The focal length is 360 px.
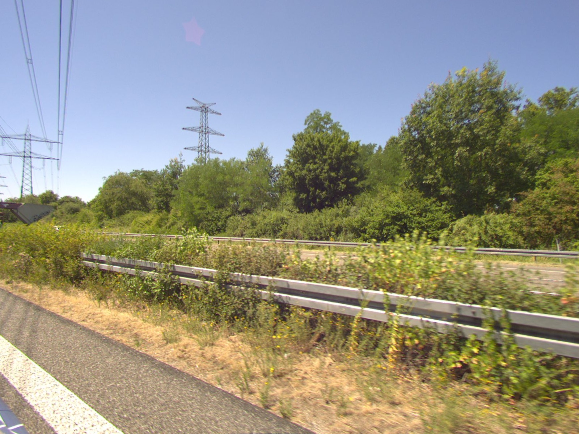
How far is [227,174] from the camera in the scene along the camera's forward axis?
42.6 meters

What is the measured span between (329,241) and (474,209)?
1046 cm

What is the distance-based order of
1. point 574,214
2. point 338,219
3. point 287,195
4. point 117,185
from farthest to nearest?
point 117,185 > point 287,195 > point 338,219 > point 574,214

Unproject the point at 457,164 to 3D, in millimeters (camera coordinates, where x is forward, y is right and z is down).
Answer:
(27146, 12315, -3786)

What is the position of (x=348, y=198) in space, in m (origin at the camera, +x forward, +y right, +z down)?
(31.86, 5.15, -1.59)

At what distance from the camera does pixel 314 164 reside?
33817mm

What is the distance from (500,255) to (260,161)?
24619 mm

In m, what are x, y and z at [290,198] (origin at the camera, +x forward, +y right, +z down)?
(37.96, 0.03, -1.92)

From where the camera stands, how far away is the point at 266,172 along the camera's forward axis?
136ft

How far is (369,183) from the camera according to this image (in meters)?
39.7

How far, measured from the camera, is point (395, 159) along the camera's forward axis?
38.6 metres

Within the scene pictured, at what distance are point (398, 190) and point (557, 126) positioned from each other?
12.9 metres

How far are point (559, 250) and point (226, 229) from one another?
27.8 meters

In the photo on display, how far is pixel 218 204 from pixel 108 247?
3413cm

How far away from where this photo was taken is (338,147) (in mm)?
32652

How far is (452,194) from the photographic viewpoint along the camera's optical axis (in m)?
24.7

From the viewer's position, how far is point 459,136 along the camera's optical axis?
77.2 ft

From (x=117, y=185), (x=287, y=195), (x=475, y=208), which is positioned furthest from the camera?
(x=117, y=185)

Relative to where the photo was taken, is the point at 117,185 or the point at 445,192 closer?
the point at 445,192

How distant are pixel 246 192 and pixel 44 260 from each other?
27.7 m

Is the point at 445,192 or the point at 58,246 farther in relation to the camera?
the point at 445,192

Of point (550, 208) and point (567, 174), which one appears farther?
point (567, 174)

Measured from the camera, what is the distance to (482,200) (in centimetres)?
2533
